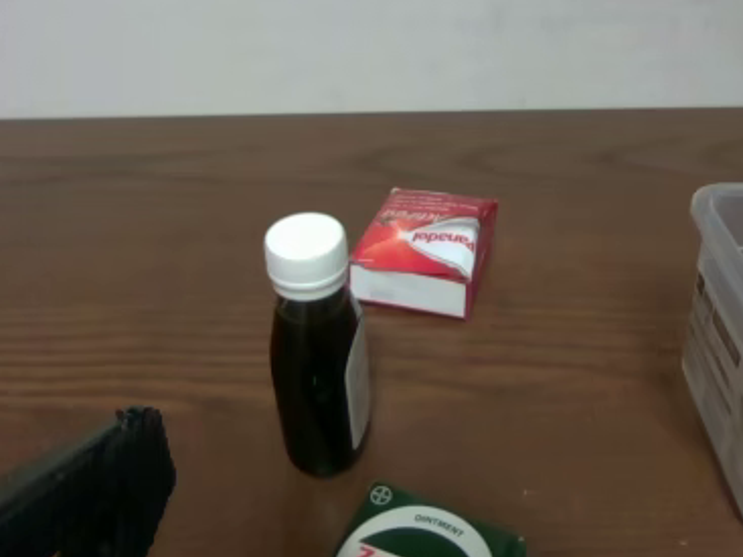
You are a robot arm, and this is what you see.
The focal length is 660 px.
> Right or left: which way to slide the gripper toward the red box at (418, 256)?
I'm going with left.
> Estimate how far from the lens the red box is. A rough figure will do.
The red box sits about 366 millimetres away.
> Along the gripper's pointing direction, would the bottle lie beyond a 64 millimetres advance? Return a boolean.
true
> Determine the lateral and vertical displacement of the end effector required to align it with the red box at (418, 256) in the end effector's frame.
It's 28 millimetres left and 115 millimetres down.
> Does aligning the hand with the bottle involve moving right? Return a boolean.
false
